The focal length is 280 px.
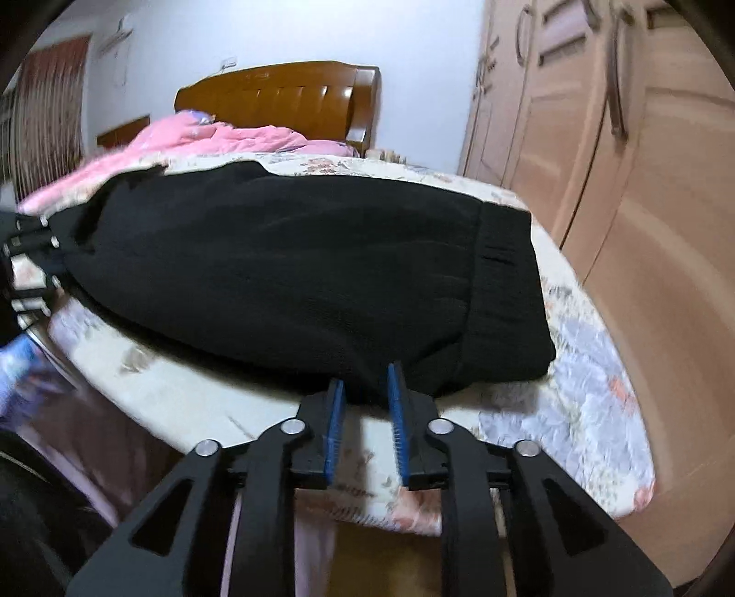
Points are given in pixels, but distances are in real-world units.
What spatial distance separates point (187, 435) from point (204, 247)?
0.450 feet

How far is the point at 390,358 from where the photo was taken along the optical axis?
13.1 centimetres

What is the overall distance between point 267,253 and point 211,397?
10.0cm

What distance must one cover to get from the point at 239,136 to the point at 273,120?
0.37 metres

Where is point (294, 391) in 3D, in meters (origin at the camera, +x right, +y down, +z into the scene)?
(-0.037, 0.043, 0.130)

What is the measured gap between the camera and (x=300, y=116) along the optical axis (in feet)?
4.95

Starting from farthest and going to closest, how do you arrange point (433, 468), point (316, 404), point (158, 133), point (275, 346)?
point (158, 133) → point (275, 346) → point (316, 404) → point (433, 468)

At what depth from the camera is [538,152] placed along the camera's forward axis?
405 millimetres

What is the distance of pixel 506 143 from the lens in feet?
2.01

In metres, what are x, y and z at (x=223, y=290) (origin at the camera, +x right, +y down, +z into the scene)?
(-0.083, -0.008, 0.147)

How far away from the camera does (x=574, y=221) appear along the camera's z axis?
0.28 meters

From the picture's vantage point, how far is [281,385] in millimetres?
131

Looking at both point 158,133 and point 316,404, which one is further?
point 158,133

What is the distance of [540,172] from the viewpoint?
39.5cm

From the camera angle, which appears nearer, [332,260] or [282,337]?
[282,337]

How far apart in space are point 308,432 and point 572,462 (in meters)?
0.14

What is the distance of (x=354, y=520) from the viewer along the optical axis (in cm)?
8.9

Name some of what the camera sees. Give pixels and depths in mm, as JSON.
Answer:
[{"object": "sheet", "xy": [587, 394], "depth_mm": 143}]
